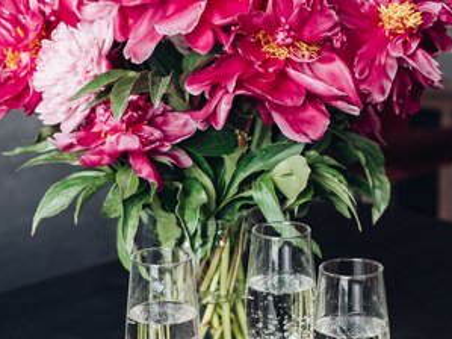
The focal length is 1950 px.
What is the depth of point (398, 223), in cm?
221.4
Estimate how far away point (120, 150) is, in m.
1.478
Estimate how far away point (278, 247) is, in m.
1.440
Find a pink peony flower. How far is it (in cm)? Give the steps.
Pixel: (130, 136)
Edges: (52, 138), (195, 130)
Size in the image = √((195 - 52)² + (138 - 130)²) = 143 px
Real size ≈ 11.0 cm
Depth = focal length · real size / size in the image = 1950 · 11.0 / 143 = 150.0 cm
